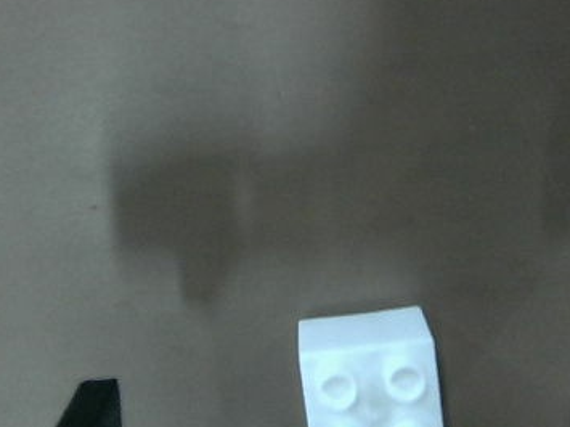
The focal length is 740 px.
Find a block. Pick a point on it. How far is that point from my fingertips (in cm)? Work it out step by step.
Where the fingertips would meet: pixel (350, 387), depth ≈ 16.0 cm
Block: pixel (370, 374), depth ≈ 17.2 cm
Forward = object depth − fingertip depth = 17.2 − 16.0 = 1.2 cm
Right of the fingertips ≈ 0.5 cm
Down from the fingertips ≈ 0.1 cm
Total distance = √(forward² + right² + down²) = √(1.2² + 0.5² + 0.1²) = 1.3 cm
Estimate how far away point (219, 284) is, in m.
0.191
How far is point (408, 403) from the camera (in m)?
0.170
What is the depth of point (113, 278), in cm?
19.1
